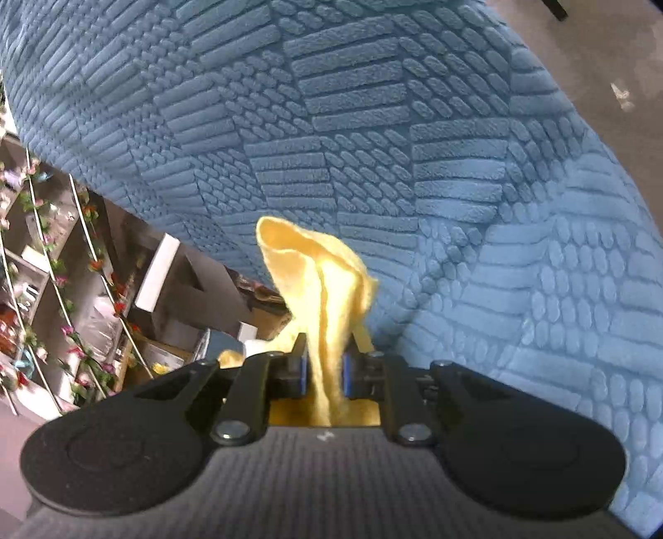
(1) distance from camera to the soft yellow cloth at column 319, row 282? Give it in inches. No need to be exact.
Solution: approximately 5in
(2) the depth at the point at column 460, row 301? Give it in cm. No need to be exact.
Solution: approximately 17cm
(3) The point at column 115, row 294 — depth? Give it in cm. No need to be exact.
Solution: approximately 49cm
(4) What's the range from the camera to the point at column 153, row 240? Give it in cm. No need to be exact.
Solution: approximately 91cm
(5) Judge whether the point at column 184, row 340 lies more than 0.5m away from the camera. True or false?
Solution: true
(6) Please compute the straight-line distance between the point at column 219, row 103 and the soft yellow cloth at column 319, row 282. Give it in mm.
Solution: approximately 146mm
